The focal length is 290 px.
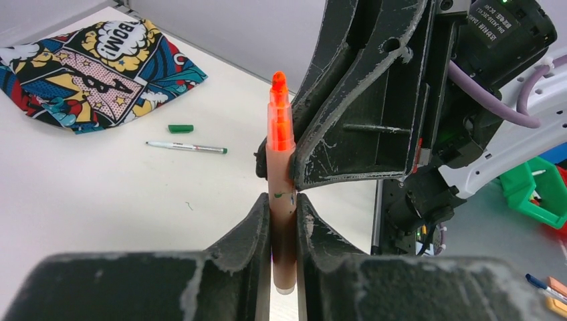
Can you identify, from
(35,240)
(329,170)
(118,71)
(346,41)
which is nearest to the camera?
(329,170)

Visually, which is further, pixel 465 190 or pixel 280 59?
pixel 280 59

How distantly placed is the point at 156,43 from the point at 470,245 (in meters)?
0.76

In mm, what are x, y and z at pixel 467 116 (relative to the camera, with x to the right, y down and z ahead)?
(155, -39, 248)

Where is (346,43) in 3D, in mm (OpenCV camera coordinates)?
(29, -59, 144)

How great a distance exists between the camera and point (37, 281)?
1.27 inches

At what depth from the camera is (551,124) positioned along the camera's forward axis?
1.152 feet

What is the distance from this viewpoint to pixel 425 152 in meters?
0.16

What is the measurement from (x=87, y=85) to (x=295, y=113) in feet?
1.54

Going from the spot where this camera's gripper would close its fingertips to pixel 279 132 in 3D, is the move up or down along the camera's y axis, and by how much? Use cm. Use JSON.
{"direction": "up", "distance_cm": 2.8}

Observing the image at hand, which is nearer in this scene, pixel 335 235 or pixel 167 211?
pixel 335 235

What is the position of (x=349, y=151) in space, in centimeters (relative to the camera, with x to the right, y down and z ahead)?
(2.7, -0.4, 13.0)

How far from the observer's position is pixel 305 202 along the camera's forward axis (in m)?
0.12

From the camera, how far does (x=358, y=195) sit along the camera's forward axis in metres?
0.57

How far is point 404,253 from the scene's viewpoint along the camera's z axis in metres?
0.52

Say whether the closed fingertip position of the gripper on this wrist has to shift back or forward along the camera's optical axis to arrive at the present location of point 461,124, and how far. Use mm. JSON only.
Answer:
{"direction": "forward", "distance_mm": 99}

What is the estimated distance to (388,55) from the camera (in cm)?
12.7

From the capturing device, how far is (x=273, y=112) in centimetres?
9.7

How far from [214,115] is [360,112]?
18.29 inches

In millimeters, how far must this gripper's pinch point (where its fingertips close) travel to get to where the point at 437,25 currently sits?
122

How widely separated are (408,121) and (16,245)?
0.44m

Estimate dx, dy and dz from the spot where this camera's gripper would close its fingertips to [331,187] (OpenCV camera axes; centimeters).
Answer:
(8.5, 3.2, 40.6)

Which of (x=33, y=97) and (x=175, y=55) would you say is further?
(x=175, y=55)

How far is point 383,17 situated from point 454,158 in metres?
0.18

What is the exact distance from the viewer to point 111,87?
476 mm

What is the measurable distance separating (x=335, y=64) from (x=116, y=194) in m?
0.39

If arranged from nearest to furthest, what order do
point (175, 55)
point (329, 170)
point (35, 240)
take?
point (329, 170) → point (35, 240) → point (175, 55)
